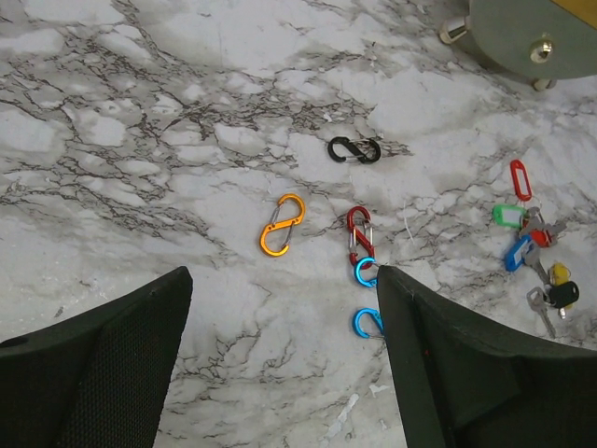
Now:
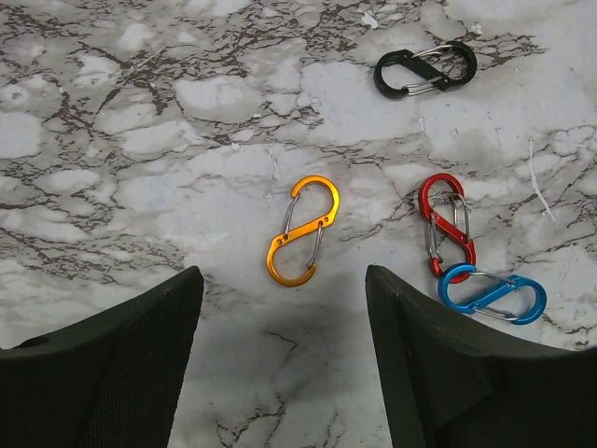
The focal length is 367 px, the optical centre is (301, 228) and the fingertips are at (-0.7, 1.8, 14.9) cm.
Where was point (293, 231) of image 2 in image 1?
[278, 224]
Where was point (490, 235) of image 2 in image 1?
[382, 246]
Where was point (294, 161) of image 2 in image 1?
[280, 184]
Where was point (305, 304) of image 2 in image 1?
[278, 269]
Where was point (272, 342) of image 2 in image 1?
[257, 290]
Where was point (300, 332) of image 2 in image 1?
[274, 286]
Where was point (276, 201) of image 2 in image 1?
[267, 205]
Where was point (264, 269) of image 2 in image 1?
[257, 244]
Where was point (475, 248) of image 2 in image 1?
[374, 252]
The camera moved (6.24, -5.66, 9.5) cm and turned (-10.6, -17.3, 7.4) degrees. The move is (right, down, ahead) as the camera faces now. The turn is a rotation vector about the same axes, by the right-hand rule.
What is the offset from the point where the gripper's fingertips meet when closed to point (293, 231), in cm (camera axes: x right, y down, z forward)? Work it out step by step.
Same point in image 1: (278, 224)
Lens distortion: small
With the camera's turn undone = (278, 224) rotated by (10.6, 17.3, -7.4) degrees = (386, 150)
Parallax in x = 386 - 293 = 93 px
Pixels from centre = 386 - 301 = 85 px
Depth = (focal length × move right - pixels from centre × move ahead) / parallax = (367 × 6.24 - 85 × 9.5) / 93 = (2290.08 - 807.5) / 93 = 1482.58 / 93 = 15.9 cm
Right of the camera = (x - centre x) × depth / focal length = (293 - 301) × 15.9 / 367 = -0.3 cm
Down from the camera = (y - centre y) × depth / focal length = (231 - 228) × 15.9 / 367 = 0.1 cm
Offset = (right, down, depth) - fingertips = (-0.3, 0.1, 15.9) - (-0.7, 1.8, 14.9) = (0.4, -1.7, 1.0) cm
If I closed now, would that point be between the fingertips? no
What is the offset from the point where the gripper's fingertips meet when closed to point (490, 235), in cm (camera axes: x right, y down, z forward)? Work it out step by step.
Same point in image 1: (382, 246)
Lens distortion: small
With the camera's turn undone = (382, 246) rotated by (10.6, 17.3, -7.4) degrees = (510, 155)
Parallax in y = 155 - 235 = -80 px
Pixels from centre = 155 - 228 = -73 px
Depth = (focal length × move down - pixels from centre × move ahead) / parallax = (367 × (-5.66) - (-73) × 9.5) / (-80) = (-2077.22 - (-693.5)) / (-80) = -1383.72 / (-80) = 17.3 cm
Right of the camera = (x - centre x) × depth / focal length = (490 - 301) × 17.3 / 367 = 8.9 cm
Down from the camera = (y - centre y) × depth / focal length = (235 - 228) × 17.3 / 367 = 0.3 cm
Offset = (right, down, depth) - fingertips = (8.9, 0.3, 17.3) - (-0.7, 1.8, 14.9) = (9.6, -1.5, 2.4) cm
If I closed now, would that point be between the fingertips? no
